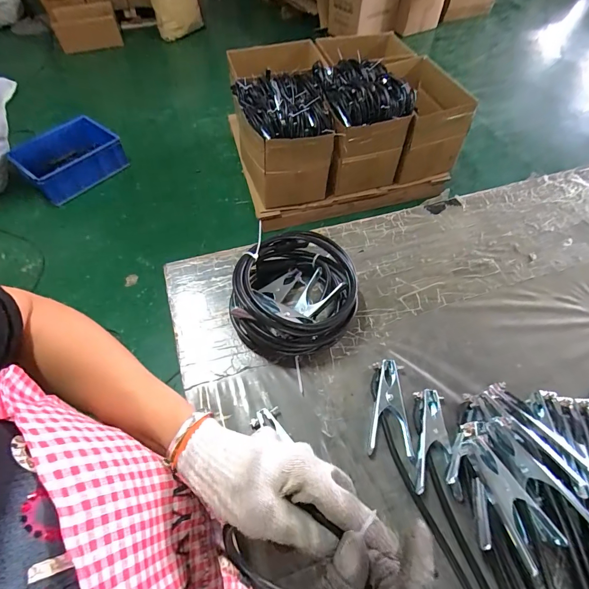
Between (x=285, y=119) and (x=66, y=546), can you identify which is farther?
(x=285, y=119)

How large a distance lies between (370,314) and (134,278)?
1270 mm

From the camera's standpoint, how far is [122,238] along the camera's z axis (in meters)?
1.699

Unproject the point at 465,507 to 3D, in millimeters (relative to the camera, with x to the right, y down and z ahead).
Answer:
(215, 267, 435)

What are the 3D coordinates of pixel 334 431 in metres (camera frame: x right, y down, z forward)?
(0.057, 0.192, 0.487)

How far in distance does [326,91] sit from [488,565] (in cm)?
150.7

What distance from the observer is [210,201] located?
5.741 ft

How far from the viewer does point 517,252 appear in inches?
26.01

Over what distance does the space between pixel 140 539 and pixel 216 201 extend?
1.700 m

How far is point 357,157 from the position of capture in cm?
144.2

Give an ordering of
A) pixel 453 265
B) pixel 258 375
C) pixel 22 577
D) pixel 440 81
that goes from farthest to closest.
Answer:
1. pixel 440 81
2. pixel 453 265
3. pixel 258 375
4. pixel 22 577

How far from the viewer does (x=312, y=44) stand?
5.366 feet

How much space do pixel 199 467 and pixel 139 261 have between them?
5.097 feet

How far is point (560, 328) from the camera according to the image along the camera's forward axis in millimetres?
577

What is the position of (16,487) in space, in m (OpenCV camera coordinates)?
(-0.130, 0.090, 0.162)

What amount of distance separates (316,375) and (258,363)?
0.093m

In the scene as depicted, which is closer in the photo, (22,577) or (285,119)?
(22,577)

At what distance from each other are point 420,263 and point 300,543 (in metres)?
0.522

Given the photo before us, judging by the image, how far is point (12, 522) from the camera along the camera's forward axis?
0.154m

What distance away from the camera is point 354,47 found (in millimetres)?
1671

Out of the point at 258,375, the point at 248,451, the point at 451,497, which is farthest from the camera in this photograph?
the point at 258,375

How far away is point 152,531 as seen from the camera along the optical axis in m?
0.214
